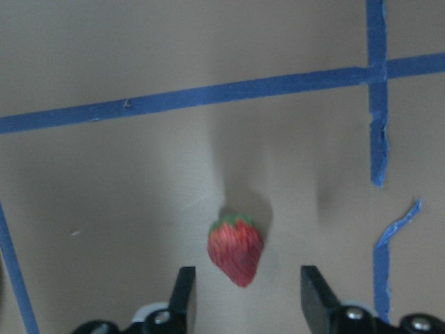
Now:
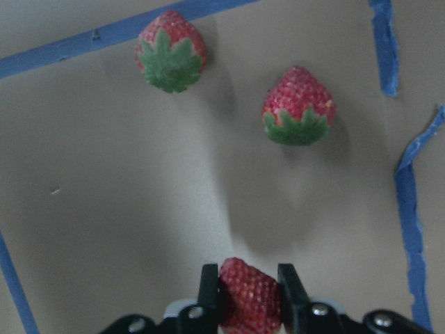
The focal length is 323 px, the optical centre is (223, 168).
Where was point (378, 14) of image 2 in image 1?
[376, 120]
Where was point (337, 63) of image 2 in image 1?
[336, 155]
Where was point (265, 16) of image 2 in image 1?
[280, 109]
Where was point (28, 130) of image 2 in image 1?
[55, 177]
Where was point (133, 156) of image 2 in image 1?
[150, 210]
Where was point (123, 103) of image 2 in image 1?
[146, 164]
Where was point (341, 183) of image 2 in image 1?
[328, 251]
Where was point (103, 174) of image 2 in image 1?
[122, 222]
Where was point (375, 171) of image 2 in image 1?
[357, 245]
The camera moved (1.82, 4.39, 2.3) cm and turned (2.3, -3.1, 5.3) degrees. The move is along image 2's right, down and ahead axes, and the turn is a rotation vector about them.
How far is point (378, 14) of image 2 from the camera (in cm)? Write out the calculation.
Same point in image 1: (376, 120)
Lens distortion: small
With the camera's turn undone = (376, 120) rotated by (-2.3, 3.1, -5.3) degrees = (392, 117)
Parallax in y = 117 - 14 = 103 px
Pixels from centre = 117 - 168 = -51 px
Depth = (focal length * move down - pixels from centre * move ahead) / parallax = (323 * 4.39 - (-51) * 2.3) / 103 = (1417.97 - (-117.3)) / 103 = 1535.27 / 103 = 14.9 cm
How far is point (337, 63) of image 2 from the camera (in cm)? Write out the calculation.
Same point in image 1: (336, 155)
Lens distortion: small
With the camera's turn undone = (336, 155) rotated by (-2.3, 3.1, -5.3) degrees = (355, 156)
Parallax in y = 156 - 63 = 93 px
Pixels from centre = 156 - 168 = -12 px
Depth = (focal length * move down - pixels from centre * move ahead) / parallax = (323 * 4.39 - (-12) * 2.3) / 93 = (1417.97 - (-27.6)) / 93 = 1445.57 / 93 = 15.5 cm
